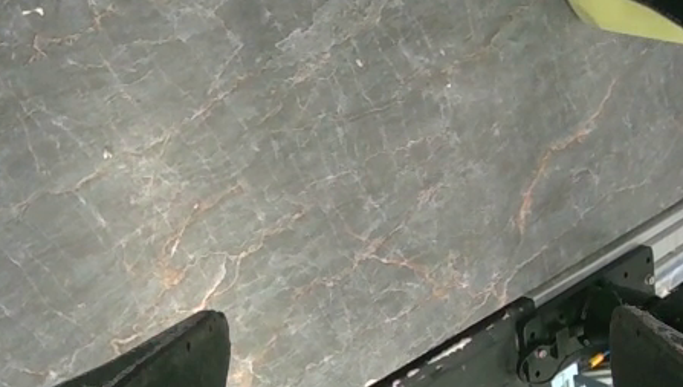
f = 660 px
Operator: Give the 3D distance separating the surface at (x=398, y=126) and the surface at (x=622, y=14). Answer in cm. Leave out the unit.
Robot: 20.5
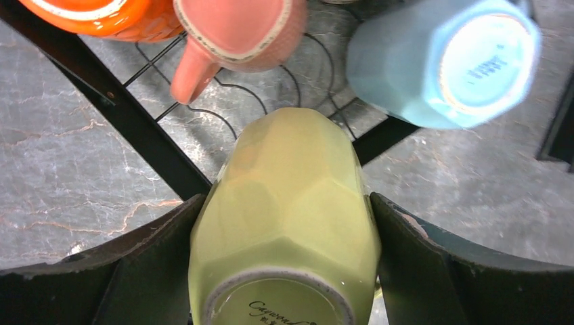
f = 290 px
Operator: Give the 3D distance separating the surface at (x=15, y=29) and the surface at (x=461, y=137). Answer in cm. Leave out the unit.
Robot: 36.5
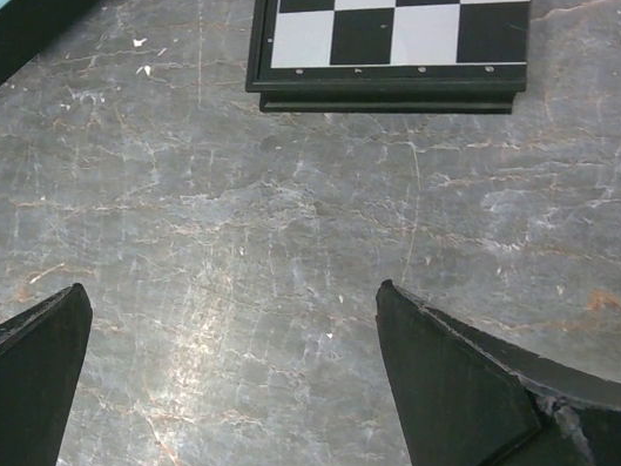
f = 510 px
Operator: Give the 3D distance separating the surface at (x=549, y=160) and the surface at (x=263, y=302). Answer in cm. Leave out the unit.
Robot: 19.2
